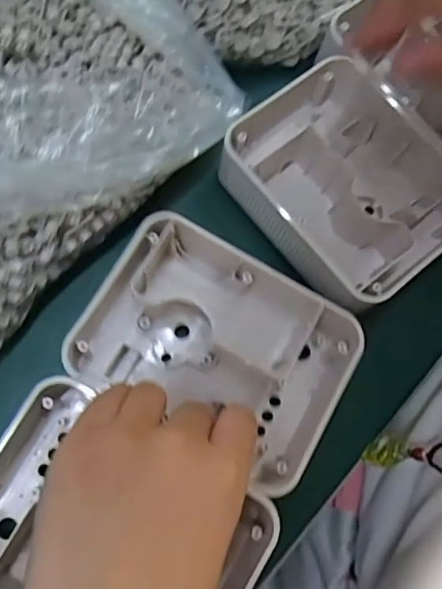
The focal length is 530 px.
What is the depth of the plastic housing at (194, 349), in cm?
28.1
